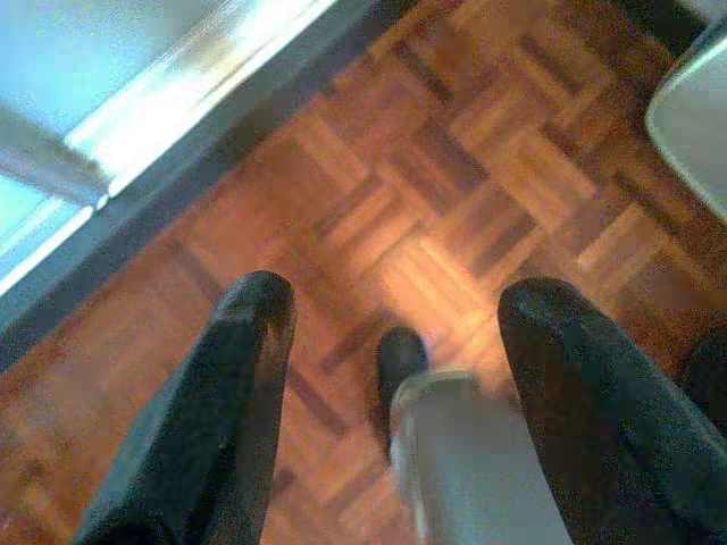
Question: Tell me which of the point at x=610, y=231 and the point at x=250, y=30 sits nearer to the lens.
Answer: point at x=250, y=30

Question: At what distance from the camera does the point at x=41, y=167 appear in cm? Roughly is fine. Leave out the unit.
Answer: 48

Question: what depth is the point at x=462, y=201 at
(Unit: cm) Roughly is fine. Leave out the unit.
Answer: 66

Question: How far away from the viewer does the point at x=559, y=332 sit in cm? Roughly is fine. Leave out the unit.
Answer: 8

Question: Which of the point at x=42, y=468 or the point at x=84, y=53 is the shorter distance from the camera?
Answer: point at x=84, y=53

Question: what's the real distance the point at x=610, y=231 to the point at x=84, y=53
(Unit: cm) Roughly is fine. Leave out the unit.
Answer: 67

